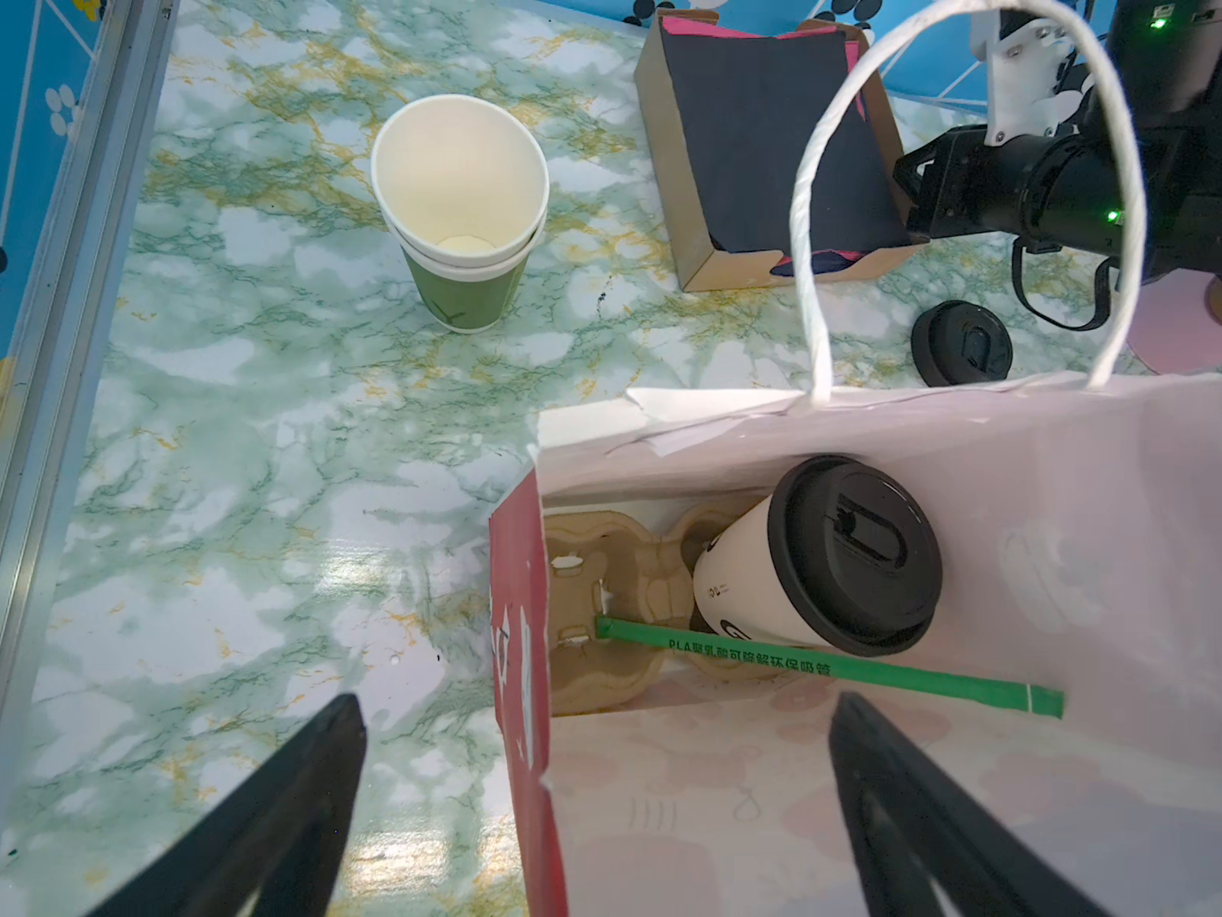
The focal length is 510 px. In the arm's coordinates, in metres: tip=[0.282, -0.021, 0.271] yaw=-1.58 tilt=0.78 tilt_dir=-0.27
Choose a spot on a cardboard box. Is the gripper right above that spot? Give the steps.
Cardboard box: at (695, 238)
Spot straight below the gripper: (486, 626)
Offset right in the picture ≈ 0.142 m
Offset up in the picture ≈ 0.266 m
Picture right, in the arm's axes = (cos(yaw), sin(yaw)) = (cos(-1.58), sin(-1.58)) = (-0.009, -1.000)
Picture up, in the arm's axes = (-sin(yaw), cos(yaw)) = (1.000, -0.009)
Move = offset right × picture right + offset up × picture up = 0.142 × (-0.009, -1.000) + 0.266 × (1.000, -0.009) = (0.265, -0.144) m
Goal = tip + move = (0.282, -0.021) + (0.265, -0.144) = (0.547, -0.165) m
Length of the move = √(0.265² + (-0.144)²) = 0.302 m
Lined up (within 0.02 m)? 0.302 ≥ 0.02, so no
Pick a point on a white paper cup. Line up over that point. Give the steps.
White paper cup: at (743, 592)
Spot straight below the gripper: (486, 626)
Offset right in the picture ≈ 0.124 m
Offset up in the picture ≈ 0.020 m
Picture right, in the arm's axes = (cos(yaw), sin(yaw)) = (cos(-1.58), sin(-1.58)) = (-0.009, -1.000)
Picture up, in the arm's axes = (-sin(yaw), cos(yaw)) = (1.000, -0.009)
Move = offset right × picture right + offset up × picture up = 0.124 × (-0.009, -1.000) + 0.020 × (1.000, -0.009) = (0.019, -0.124) m
Goal = tip + move = (0.282, -0.021) + (0.019, -0.124) = (0.301, -0.145) m
Length of the move = √(0.019² + (-0.124)²) = 0.125 m
Lined up already (within 0.02 m)? 0.125 ≥ 0.02, so no
